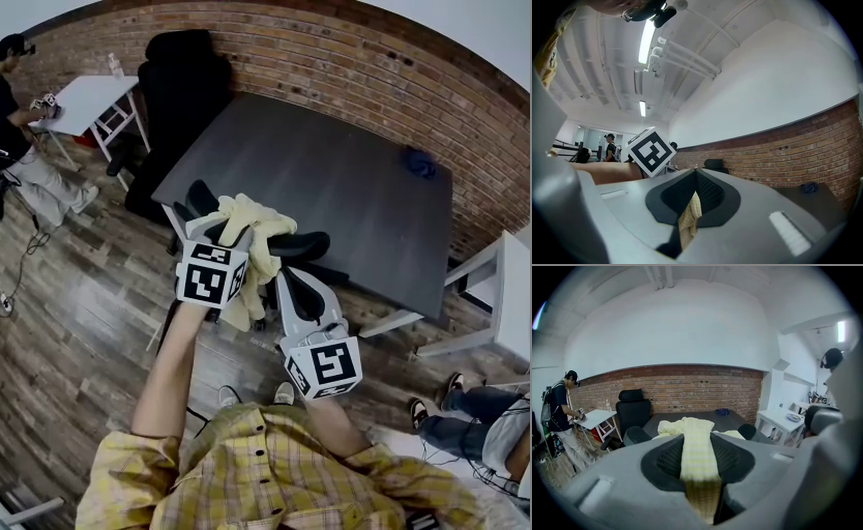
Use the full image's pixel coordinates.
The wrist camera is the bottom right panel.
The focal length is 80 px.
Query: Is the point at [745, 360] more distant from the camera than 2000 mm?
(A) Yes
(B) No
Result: B
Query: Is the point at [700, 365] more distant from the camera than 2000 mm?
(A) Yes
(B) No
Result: B
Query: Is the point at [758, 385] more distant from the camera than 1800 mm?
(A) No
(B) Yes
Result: A
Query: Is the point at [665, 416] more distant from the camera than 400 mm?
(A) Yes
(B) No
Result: A
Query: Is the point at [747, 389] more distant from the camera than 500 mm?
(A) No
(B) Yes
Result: B
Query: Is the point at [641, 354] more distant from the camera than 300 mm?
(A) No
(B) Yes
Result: B
